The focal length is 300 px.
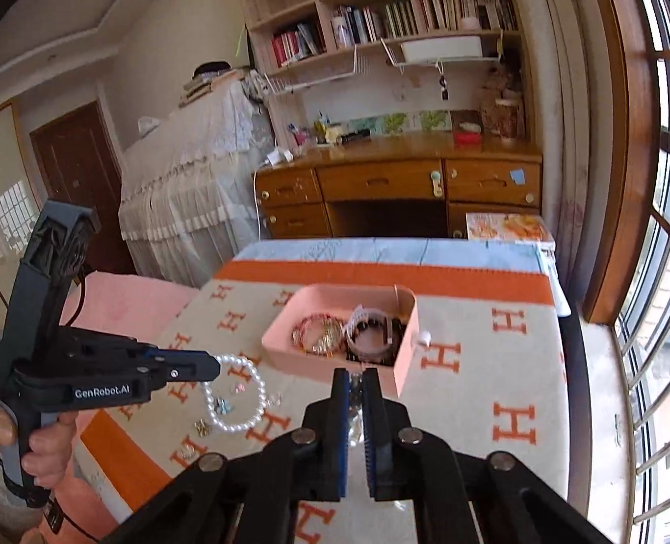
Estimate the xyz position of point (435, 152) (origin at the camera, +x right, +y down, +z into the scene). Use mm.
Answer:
(326, -406, 906)

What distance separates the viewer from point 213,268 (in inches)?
66.06

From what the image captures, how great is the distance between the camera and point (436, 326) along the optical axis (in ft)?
1.217

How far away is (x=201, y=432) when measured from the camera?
30.9 centimetres

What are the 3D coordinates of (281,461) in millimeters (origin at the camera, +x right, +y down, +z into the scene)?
(-14, 47, 63)

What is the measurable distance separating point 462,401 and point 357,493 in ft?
0.467

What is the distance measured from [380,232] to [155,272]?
68.35 inches

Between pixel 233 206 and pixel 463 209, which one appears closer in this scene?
pixel 463 209

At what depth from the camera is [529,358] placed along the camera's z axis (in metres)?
0.284

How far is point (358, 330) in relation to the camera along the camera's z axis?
386 millimetres

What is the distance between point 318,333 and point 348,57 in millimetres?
1309

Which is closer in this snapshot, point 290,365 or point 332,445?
point 332,445

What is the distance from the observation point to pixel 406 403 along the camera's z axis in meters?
0.289

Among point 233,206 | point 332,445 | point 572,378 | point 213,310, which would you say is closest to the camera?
point 332,445

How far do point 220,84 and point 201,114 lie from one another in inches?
7.84

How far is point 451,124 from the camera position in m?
1.262

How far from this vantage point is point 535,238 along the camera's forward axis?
650 mm

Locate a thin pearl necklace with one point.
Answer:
(354, 428)
